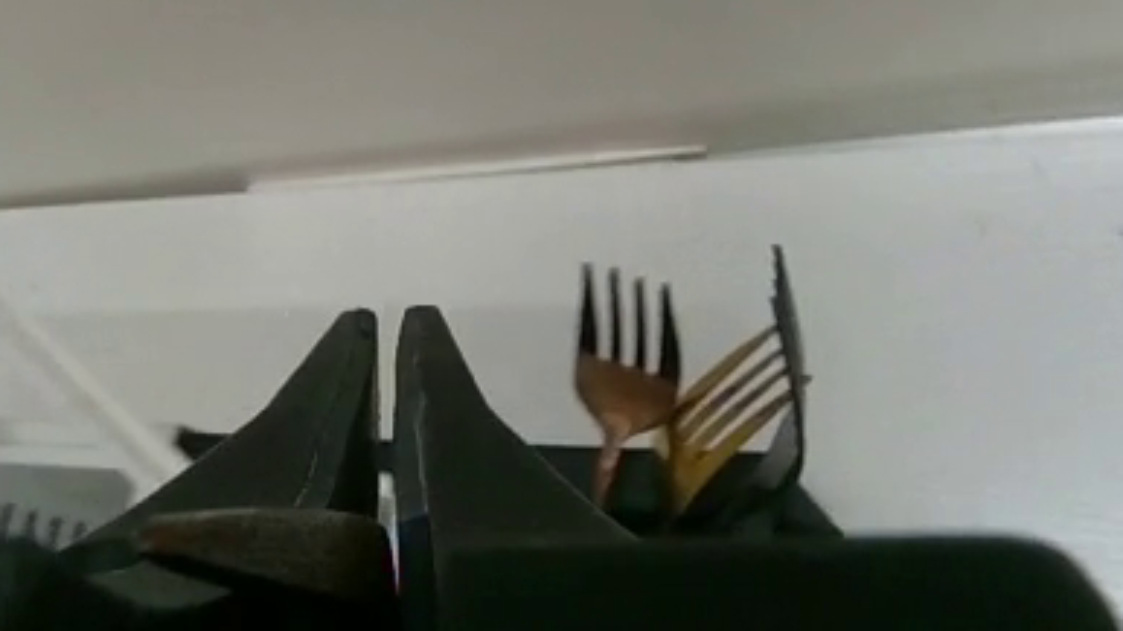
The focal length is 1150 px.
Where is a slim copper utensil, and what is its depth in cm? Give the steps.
Location: (632, 396)
Edges: (573, 383), (675, 391)
Size in pixels = √((675 - 573)² + (391 - 383)²) = 102 px
Actual size ≈ 2.5 cm
Depth = focal length × actual size / size in pixels = 1150 × 2.5 / 102 = 28.2 cm
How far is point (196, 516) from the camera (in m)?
0.08
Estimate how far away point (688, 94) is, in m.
0.45
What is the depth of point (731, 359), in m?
0.27
